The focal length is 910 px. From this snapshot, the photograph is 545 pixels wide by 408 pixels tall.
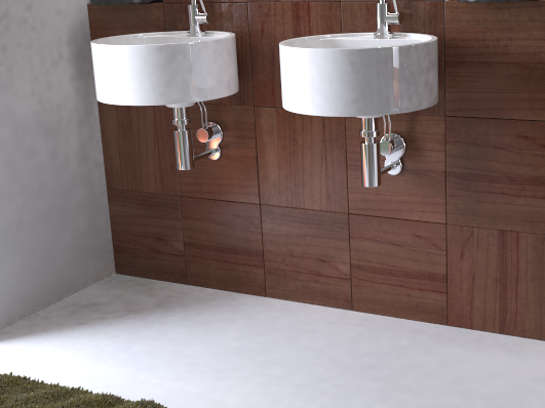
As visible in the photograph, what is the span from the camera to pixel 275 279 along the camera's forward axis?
2967 millimetres

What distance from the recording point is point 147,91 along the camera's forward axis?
252 centimetres

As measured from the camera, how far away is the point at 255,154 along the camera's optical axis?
9.44 ft

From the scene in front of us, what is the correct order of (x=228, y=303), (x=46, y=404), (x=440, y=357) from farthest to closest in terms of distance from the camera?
(x=228, y=303)
(x=440, y=357)
(x=46, y=404)

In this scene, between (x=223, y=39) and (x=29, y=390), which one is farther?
(x=223, y=39)

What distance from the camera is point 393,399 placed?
2280mm

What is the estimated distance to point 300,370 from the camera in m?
2.47

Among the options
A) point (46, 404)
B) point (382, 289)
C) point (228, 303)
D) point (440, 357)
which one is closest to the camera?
point (46, 404)

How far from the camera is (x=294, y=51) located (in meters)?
2.26

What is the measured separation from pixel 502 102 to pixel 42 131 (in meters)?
1.45

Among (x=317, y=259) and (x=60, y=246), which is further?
(x=60, y=246)

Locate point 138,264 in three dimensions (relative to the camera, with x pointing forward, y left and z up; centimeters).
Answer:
(326, 47, -21)

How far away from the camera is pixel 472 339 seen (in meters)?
2.58

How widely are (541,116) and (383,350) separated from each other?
0.78m

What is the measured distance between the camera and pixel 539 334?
2538 mm

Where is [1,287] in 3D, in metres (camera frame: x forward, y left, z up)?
(2.88, 0.83, -0.25)

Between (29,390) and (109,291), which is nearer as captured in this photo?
(29,390)

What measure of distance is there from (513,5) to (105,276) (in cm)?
173

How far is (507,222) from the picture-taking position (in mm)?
2499

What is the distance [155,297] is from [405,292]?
86cm

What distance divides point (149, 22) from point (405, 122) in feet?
3.06

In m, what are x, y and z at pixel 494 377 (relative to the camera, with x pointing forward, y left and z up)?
(2.35, -0.58, -0.45)

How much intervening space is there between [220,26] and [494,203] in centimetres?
101
